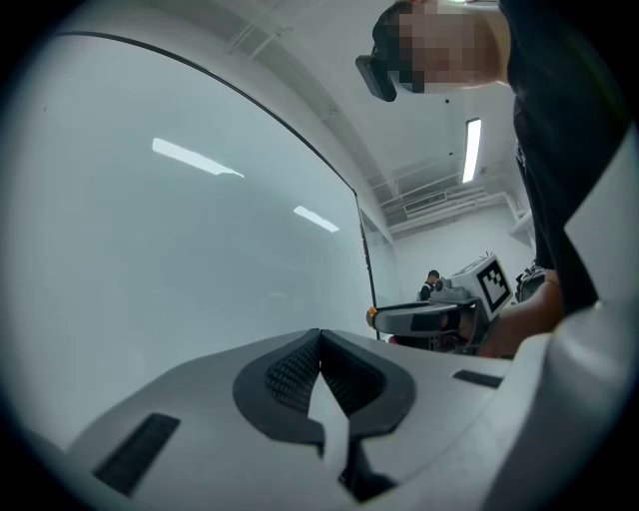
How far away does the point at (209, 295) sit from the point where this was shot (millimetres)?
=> 135 millimetres.
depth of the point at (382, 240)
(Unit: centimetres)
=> Approximately 267.2 centimetres.
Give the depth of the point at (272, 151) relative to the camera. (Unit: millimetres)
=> It's 264 millimetres away.
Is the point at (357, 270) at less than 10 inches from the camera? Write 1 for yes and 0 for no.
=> 0
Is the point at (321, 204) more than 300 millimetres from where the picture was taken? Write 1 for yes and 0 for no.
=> 1
